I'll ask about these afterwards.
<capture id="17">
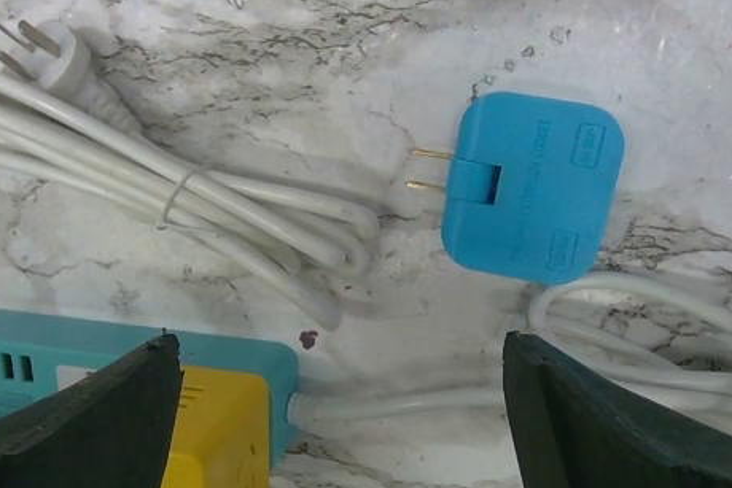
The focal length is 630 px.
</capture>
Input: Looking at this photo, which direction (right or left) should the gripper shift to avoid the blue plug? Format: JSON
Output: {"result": "left"}
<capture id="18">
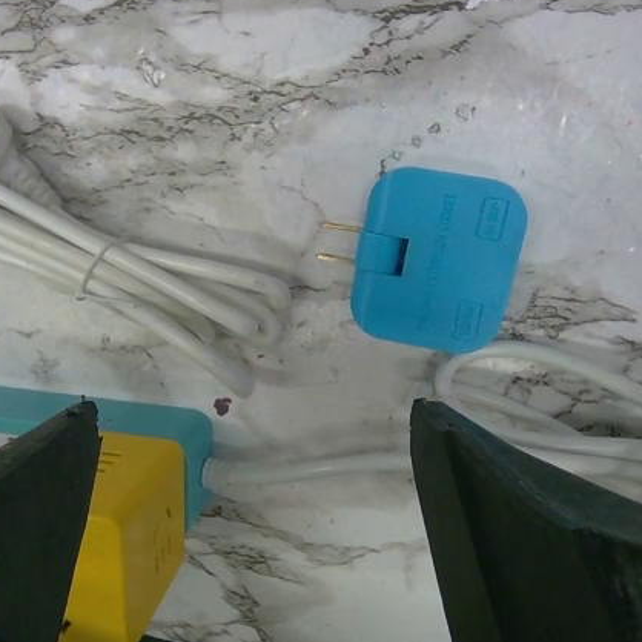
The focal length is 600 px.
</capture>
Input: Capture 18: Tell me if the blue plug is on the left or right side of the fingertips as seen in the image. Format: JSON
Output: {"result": "right"}
